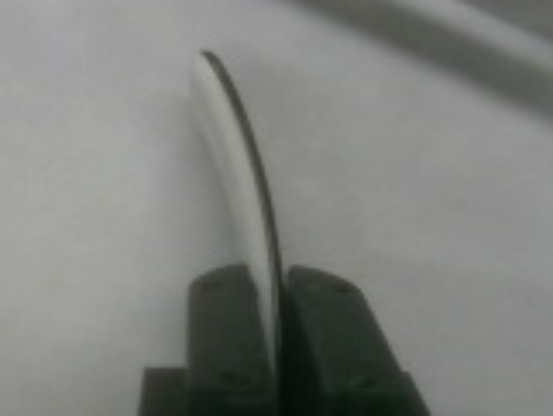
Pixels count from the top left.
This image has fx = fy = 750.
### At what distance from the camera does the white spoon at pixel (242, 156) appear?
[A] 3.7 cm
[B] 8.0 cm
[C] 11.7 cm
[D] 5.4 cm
C

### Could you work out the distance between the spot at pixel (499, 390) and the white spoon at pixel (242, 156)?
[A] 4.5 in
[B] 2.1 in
B

